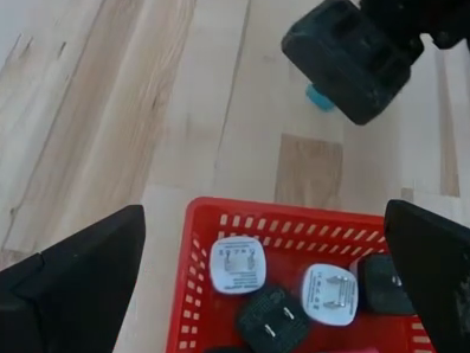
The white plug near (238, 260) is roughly 30 mm across.
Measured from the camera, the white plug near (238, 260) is 207 mm away.
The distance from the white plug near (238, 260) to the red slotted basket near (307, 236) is 42 mm.
